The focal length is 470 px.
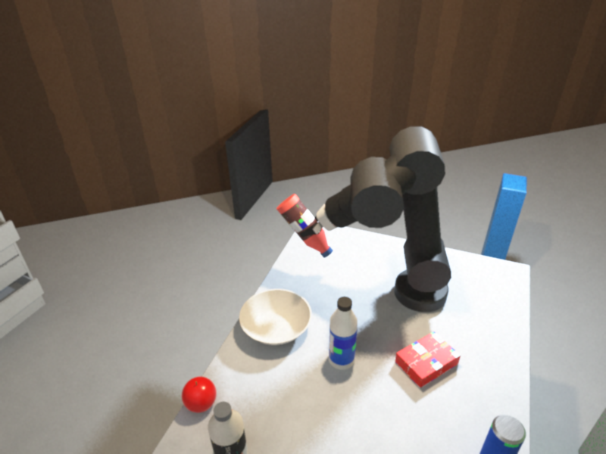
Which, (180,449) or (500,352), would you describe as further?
(500,352)

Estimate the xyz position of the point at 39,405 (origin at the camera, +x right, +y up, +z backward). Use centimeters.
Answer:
(-102.2, -69.3, -182.9)

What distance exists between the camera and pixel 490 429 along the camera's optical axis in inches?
31.24

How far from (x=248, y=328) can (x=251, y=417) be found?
21.4cm

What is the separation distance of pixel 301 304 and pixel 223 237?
1.582m

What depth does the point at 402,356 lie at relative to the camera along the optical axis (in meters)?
1.020

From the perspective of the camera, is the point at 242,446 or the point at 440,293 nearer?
the point at 242,446

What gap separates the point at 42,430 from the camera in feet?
5.730

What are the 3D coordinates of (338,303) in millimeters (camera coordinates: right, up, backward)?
(70, -153, -943)

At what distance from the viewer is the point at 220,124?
2783 millimetres

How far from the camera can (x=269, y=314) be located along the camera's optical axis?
1.159 m

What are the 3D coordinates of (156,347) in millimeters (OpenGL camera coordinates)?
(-635, -523, -2047)

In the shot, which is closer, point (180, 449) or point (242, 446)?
point (242, 446)

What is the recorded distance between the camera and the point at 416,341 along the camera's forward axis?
1.051 metres

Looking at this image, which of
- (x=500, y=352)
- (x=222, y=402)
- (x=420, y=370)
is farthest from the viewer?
(x=500, y=352)

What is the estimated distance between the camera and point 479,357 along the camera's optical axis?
1.054 meters

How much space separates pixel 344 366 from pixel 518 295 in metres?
0.510

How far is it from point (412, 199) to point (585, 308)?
1666mm

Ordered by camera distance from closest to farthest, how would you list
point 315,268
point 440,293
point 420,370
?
1. point 420,370
2. point 440,293
3. point 315,268

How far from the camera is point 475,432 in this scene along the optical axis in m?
0.914

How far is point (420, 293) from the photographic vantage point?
3.810ft

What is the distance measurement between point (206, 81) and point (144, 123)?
0.421m

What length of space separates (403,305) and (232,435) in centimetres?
55.1
